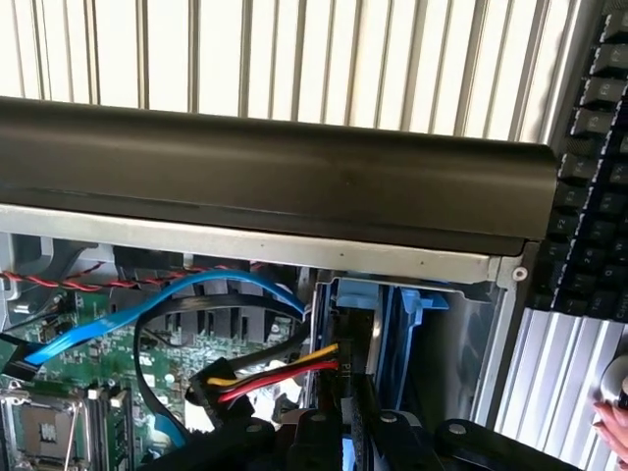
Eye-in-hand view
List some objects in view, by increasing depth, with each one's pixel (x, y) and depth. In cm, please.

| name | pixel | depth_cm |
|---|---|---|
| red twisted wire | [69, 283] | 15.4 |
| blue flat cable | [108, 323] | 18.6 |
| black flat cable | [216, 301] | 21.9 |
| black keyboard | [582, 268] | 26.7 |
| green motherboard | [130, 433] | 34.2 |

